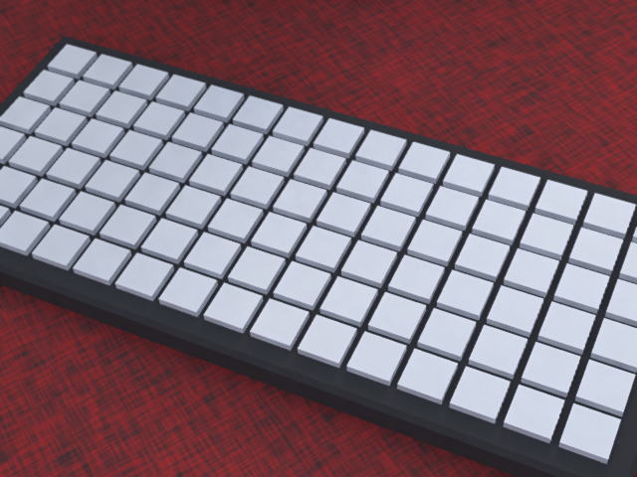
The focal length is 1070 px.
Tell me the distance from the camera to the spot at (x=462, y=452). (in cm)
The depth is 36.3 centimeters.
Can you tell how far the keyboard at pixel (x=329, y=257) is from the camera in cm?
Looks like 40.4 centimeters.
Give the depth of the spot at (x=361, y=265) relative to the camera. (in cm)
40.1 centimeters.
